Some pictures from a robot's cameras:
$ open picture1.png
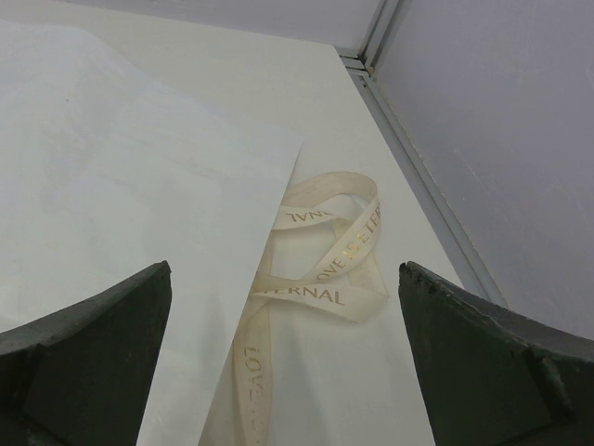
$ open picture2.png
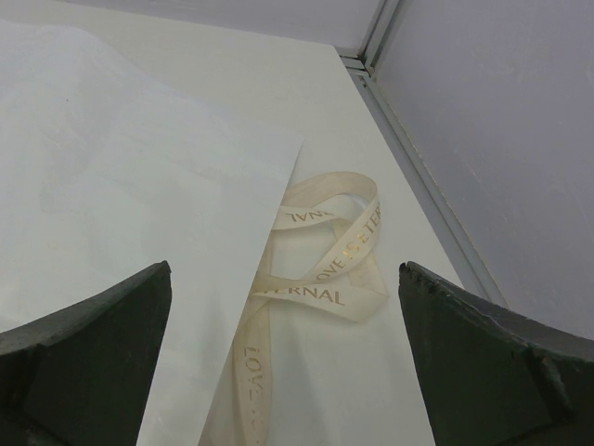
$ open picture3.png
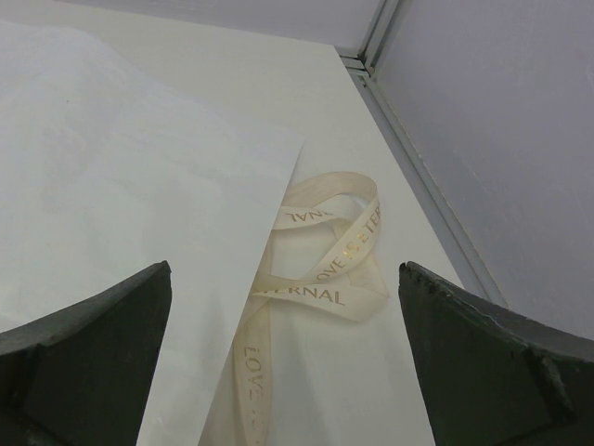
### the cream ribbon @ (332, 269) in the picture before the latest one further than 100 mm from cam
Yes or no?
Yes

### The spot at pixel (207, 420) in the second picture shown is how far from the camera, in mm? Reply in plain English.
204 mm from the camera.

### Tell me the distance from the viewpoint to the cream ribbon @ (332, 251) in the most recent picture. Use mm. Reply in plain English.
About 288 mm from the camera.

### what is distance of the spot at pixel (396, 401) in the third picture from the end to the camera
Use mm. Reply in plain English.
Somewhere near 237 mm.

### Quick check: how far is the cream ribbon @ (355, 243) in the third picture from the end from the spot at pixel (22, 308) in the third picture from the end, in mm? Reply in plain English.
The distance is about 210 mm.

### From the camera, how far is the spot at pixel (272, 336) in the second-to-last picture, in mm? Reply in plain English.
Around 243 mm.

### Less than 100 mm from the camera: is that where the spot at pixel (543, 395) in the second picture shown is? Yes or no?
Yes

